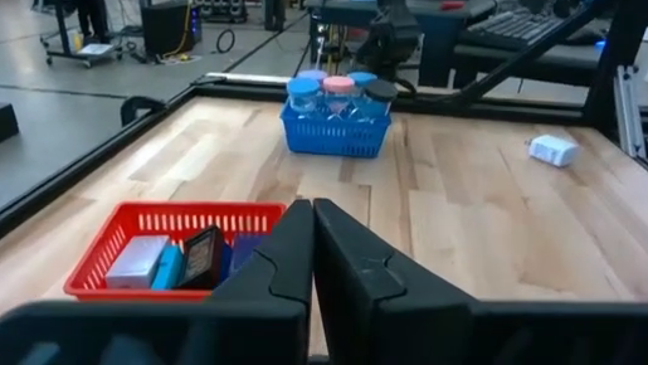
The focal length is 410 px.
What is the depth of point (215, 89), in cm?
82.2
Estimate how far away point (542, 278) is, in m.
0.359
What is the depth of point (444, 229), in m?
0.425
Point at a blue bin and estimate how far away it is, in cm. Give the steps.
Position in the image: (337, 137)
Opposite edges: (284, 127), (384, 139)
Apparent size = sqrt((384 - 284)^2 + (139 - 127)^2) = 101 px
Actual size: about 13.8 cm
Depth = focal length * actual size / apparent size = 410 * 13.8 / 101 = 56.0 cm
